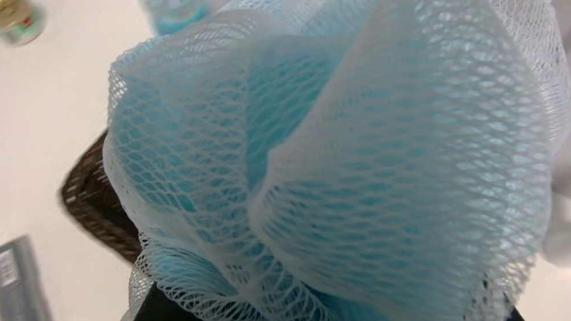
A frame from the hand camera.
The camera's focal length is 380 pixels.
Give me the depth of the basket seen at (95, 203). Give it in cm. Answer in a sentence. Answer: The basket seen at (95, 203) lies at roughly 27.1 cm from the camera.
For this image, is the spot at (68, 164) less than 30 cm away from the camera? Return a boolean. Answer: false
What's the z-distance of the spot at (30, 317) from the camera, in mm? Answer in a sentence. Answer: The spot at (30, 317) sits 354 mm from the camera.
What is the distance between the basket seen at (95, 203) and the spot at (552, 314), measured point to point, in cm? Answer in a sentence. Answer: The 3D distance between the basket seen at (95, 203) and the spot at (552, 314) comes to 44.2 cm.
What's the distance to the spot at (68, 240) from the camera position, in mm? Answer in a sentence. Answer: The spot at (68, 240) is at a depth of 393 mm.
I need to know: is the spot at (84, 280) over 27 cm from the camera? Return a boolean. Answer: true
